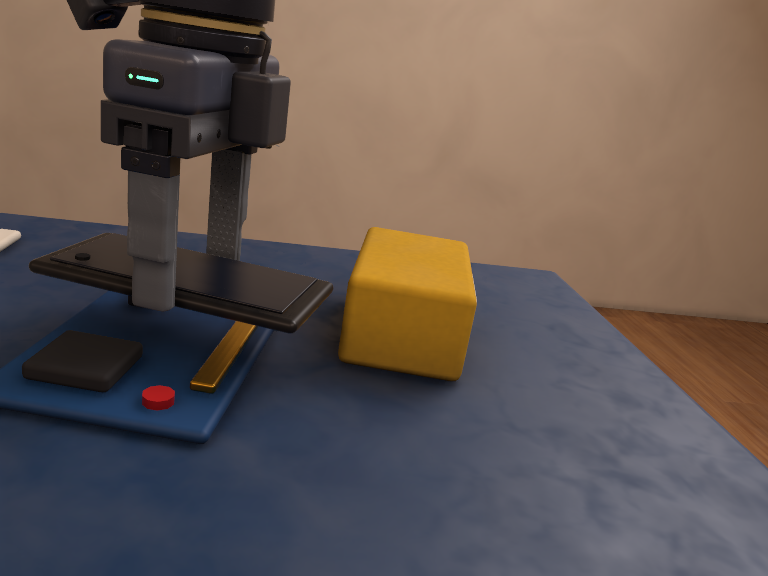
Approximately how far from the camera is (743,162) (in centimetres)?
280.7

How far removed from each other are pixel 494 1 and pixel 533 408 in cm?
234.7

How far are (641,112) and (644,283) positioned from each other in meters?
0.76

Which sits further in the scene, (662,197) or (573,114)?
(662,197)

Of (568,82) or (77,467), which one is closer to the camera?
(77,467)

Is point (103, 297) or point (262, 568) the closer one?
point (262, 568)

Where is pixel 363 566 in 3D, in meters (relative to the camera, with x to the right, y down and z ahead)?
(-0.008, 0.111, 0.262)

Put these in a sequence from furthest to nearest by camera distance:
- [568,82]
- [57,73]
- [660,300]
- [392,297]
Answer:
[660,300]
[568,82]
[57,73]
[392,297]

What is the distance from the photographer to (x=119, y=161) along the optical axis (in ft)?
8.10

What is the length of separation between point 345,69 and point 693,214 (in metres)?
1.61

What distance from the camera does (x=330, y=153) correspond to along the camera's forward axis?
2561mm

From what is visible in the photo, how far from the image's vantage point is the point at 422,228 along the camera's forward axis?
2722 mm

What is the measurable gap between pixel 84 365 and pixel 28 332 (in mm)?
86

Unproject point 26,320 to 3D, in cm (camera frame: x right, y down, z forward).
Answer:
(-22.2, 2.0, 41.1)

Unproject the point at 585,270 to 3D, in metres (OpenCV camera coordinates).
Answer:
(0.881, -0.077, 2.893)

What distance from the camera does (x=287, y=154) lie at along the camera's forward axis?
2541 millimetres

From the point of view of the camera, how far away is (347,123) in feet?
8.29

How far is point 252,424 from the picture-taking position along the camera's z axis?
34.3 cm

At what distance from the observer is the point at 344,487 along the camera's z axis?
30.7cm

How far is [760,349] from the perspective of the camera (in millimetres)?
2780

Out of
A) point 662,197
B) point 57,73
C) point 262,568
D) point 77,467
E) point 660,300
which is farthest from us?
point 660,300

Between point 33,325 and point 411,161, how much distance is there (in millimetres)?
2292

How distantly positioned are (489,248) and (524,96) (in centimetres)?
62.7
